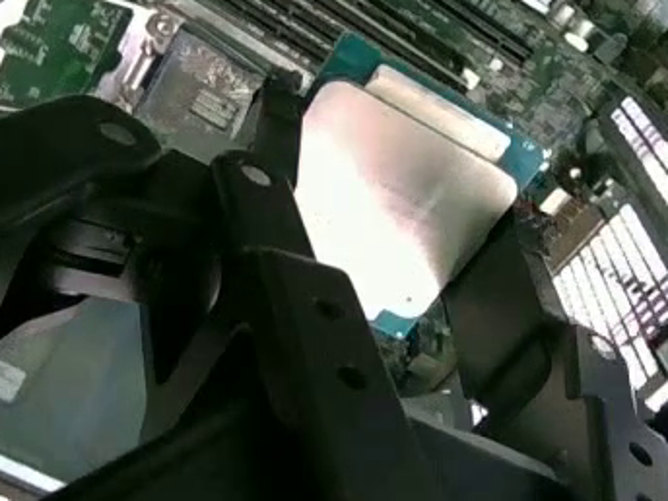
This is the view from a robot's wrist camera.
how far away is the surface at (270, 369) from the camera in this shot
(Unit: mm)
80
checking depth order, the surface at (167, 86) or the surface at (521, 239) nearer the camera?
surface at (521, 239)
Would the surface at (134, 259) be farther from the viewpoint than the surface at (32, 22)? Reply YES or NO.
NO
